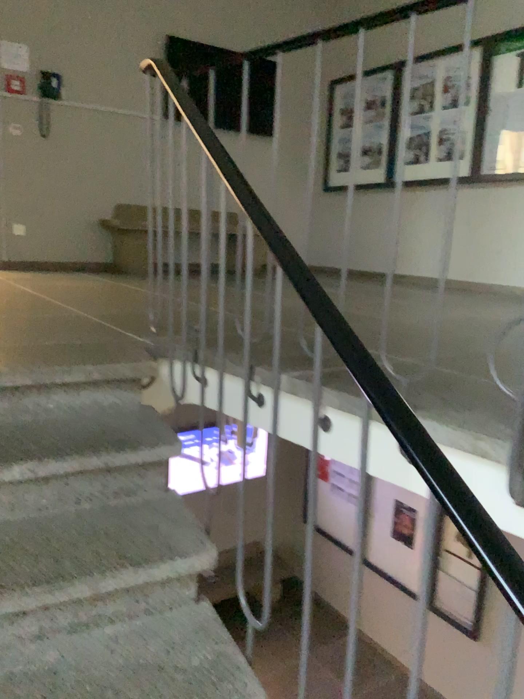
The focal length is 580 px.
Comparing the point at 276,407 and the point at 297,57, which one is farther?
the point at 297,57

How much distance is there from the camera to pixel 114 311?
289 centimetres

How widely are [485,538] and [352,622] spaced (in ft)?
1.20

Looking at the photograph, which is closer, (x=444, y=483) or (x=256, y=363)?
(x=444, y=483)

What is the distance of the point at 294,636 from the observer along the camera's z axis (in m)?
1.15

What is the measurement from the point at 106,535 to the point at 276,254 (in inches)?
32.9

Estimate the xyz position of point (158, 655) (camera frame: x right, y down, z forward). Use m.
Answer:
(-0.22, 0.68, 1.26)

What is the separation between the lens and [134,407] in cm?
182

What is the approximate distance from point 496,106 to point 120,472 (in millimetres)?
4282

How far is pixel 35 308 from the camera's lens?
2.68m

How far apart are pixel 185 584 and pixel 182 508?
0.20m

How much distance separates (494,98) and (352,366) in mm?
4478

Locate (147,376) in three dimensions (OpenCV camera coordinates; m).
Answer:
(-0.37, 0.11, 1.88)

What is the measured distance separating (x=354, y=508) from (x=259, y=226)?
51cm

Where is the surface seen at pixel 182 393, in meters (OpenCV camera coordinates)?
(-0.27, 0.18, 2.00)

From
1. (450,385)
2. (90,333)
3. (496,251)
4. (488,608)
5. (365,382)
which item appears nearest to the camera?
(488,608)

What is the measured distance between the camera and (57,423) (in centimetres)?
168

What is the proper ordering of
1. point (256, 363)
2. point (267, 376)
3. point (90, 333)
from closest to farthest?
point (267, 376) < point (256, 363) < point (90, 333)

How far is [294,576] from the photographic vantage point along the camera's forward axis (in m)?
1.18

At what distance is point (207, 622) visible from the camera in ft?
4.47

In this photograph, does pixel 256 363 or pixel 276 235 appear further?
pixel 256 363

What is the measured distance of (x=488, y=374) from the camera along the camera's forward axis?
1.79 m

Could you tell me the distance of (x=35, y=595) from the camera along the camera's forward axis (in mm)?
1231
